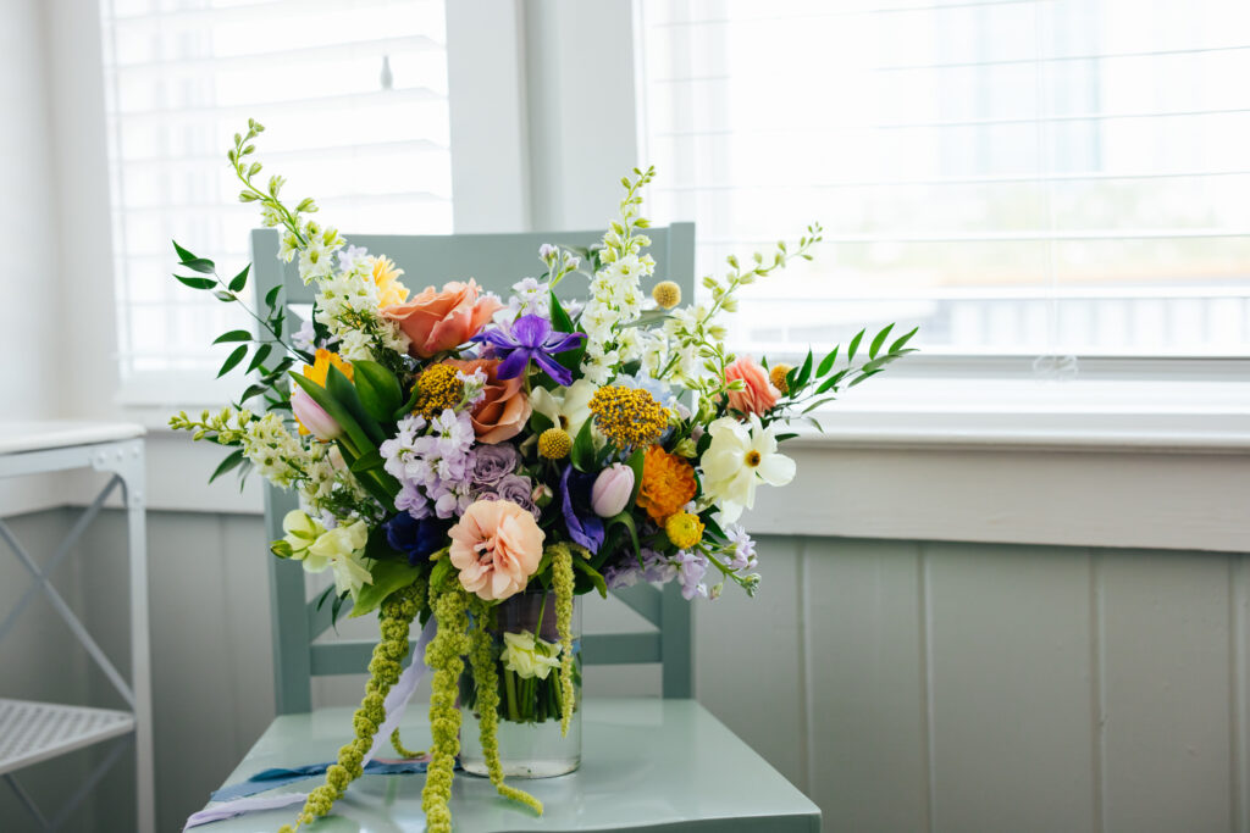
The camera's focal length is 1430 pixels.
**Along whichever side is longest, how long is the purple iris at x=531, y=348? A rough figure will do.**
84 millimeters end to end.

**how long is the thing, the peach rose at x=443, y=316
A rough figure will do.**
About 82 millimeters, I think.

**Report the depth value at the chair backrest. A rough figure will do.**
It's roughly 1541 millimeters from the lens.

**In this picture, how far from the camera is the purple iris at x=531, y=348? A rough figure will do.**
Looks like 1132 millimeters.

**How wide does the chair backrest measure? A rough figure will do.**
Close to 451 millimeters.

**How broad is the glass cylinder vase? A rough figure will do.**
Something like 104 millimeters.

